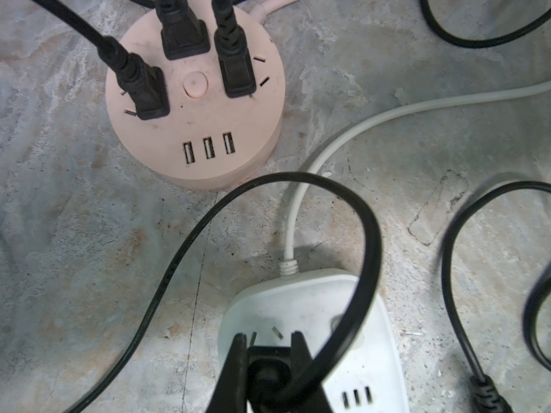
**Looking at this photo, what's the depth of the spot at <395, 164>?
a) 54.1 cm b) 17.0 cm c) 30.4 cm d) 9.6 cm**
b) 17.0 cm

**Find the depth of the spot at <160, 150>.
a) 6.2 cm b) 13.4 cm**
b) 13.4 cm

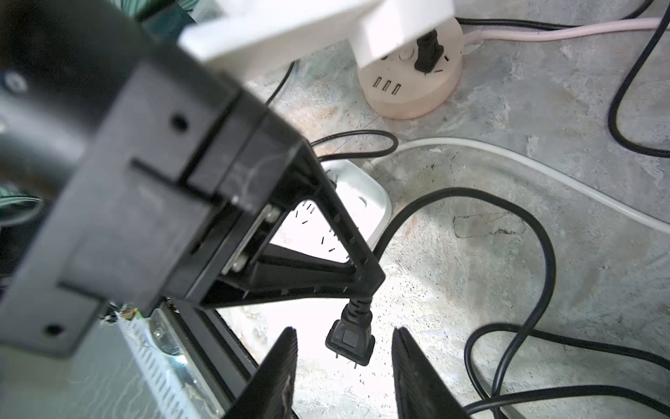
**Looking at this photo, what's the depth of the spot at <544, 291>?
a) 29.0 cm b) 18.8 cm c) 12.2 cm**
b) 18.8 cm

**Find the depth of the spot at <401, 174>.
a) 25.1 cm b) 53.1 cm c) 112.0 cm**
a) 25.1 cm

